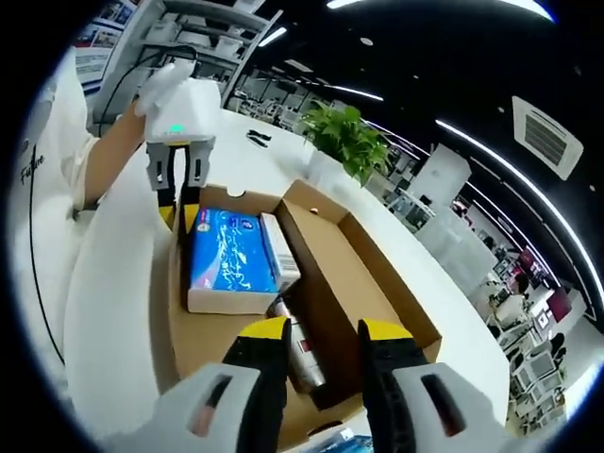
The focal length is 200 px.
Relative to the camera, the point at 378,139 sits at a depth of 65 cm.
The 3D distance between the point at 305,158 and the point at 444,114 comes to 330 cm.
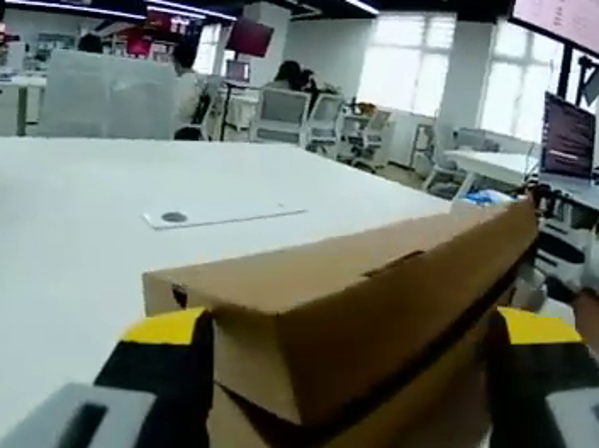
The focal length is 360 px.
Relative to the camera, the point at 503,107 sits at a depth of 384 cm.
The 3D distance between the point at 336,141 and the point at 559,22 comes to 339 cm.
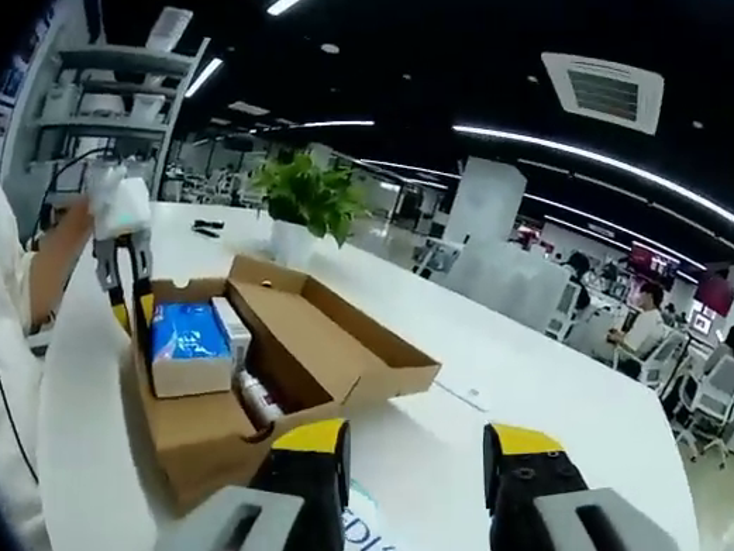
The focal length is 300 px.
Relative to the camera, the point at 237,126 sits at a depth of 486 cm.
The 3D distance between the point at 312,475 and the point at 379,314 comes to 62 cm.
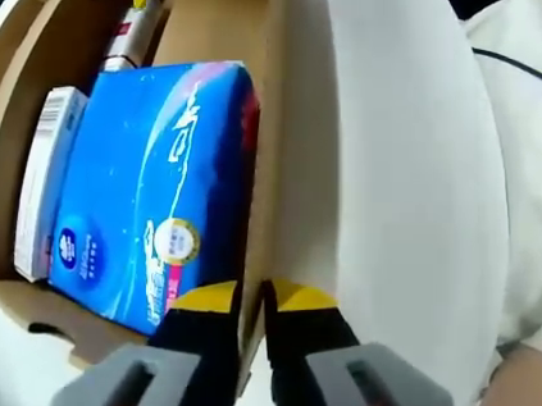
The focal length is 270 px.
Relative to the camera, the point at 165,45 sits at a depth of 18 cm.
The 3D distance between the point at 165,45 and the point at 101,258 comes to 18 cm.
